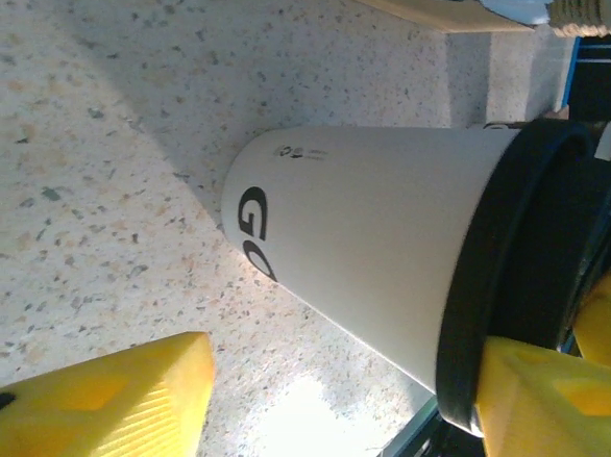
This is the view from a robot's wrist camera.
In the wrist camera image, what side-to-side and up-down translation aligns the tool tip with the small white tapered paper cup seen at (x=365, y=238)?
Right by 0.6 centimeters; up by 2.0 centimeters
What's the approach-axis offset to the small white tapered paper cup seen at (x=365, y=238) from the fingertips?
About 1.9 centimeters
